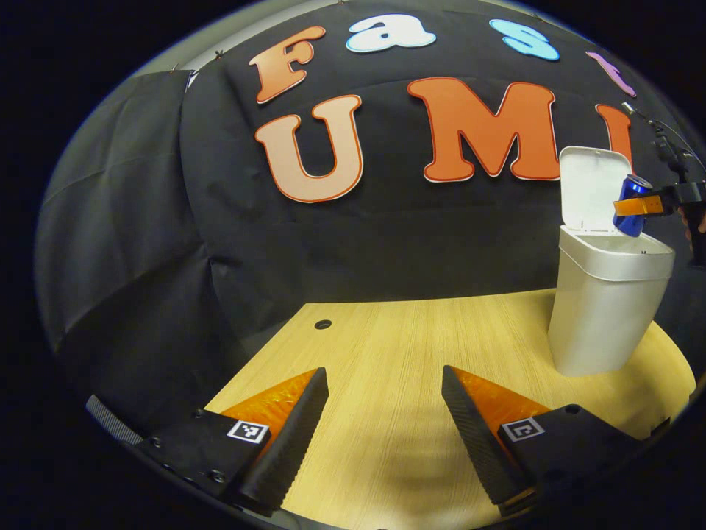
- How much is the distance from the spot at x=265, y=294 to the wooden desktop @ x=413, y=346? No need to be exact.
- Around 48 cm.
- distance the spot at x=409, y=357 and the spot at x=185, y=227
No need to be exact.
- Just about 68 cm.
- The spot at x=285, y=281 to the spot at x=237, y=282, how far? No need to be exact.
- Roughly 15 cm in a straight line.
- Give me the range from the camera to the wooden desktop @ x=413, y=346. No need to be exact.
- Depth: 51 cm.
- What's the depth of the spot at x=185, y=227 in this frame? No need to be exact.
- The depth is 51 cm.
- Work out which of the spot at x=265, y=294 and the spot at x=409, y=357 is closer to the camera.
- The spot at x=409, y=357 is closest.
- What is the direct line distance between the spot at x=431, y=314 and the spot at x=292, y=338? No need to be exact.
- The distance is about 40 cm.
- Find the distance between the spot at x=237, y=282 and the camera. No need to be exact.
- Looks like 65 cm.
